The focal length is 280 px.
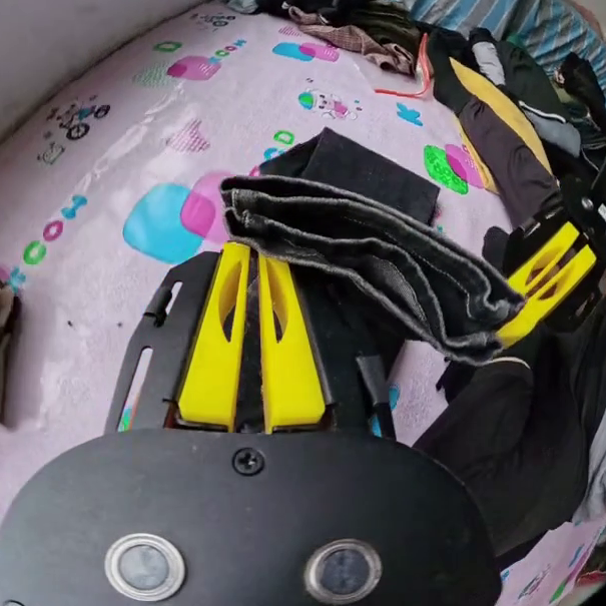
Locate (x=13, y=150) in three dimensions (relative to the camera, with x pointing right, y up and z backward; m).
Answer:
(-0.595, 0.294, -0.311)

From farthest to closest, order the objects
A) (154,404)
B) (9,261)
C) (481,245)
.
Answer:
(481,245), (9,261), (154,404)

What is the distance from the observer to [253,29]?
621 mm

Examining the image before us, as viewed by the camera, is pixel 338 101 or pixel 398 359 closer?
pixel 398 359

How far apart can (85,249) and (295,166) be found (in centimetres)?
36.6

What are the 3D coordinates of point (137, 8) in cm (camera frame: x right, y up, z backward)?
(-44.3, 85.5, -41.4)

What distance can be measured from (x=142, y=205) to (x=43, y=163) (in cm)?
26.0

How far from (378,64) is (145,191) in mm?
780

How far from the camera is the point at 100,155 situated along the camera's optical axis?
14.48 inches

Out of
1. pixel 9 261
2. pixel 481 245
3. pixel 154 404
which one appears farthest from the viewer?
pixel 481 245

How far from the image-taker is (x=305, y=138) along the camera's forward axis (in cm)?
49.1

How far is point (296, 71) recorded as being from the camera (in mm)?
570

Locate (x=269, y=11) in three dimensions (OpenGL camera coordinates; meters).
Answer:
(-0.058, 1.071, -0.675)

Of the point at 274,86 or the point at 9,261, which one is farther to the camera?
the point at 274,86

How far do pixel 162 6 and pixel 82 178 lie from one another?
767 mm

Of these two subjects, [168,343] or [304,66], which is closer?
[168,343]

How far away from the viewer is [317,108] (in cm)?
53.2

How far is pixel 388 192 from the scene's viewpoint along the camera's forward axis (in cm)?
48.1

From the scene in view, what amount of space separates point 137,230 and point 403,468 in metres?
0.422

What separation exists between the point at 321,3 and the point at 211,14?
1.361 feet

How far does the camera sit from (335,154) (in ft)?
1.554

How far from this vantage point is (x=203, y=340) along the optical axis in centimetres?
7.9

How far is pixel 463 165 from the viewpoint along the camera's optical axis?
60.0 centimetres
